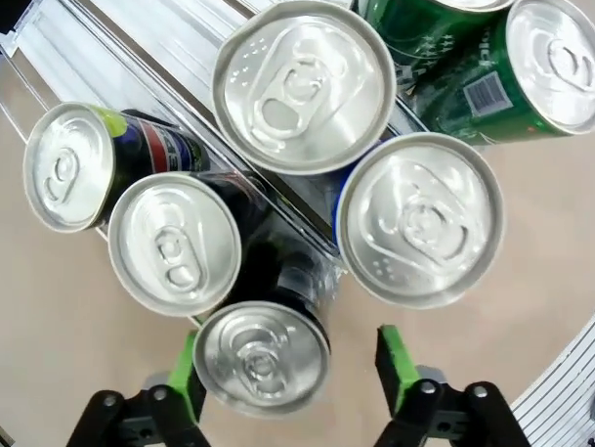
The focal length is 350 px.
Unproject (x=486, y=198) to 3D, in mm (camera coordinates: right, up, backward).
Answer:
(56, 8, -95)

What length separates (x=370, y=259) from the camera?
0.100 m

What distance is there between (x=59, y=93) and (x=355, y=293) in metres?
0.287

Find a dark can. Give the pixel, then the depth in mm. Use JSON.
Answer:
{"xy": [262, 358], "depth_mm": 124}

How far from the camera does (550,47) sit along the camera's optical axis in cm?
8.5

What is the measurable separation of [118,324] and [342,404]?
200 mm

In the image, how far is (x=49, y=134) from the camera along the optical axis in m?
0.116

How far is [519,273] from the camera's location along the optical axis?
24.0 centimetres

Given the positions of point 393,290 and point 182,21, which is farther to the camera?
point 182,21

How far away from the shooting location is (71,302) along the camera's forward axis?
263 mm

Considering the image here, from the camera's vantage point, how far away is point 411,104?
204 mm

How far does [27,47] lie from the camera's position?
0.733ft

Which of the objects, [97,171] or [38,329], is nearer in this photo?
[97,171]

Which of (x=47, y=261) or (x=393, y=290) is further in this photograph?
(x=47, y=261)

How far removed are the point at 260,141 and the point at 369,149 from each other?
0.101 feet

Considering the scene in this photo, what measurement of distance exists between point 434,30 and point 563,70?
48mm

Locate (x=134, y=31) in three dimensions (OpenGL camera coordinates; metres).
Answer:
(-0.125, 0.147, -0.222)

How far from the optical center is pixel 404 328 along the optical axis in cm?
25.1
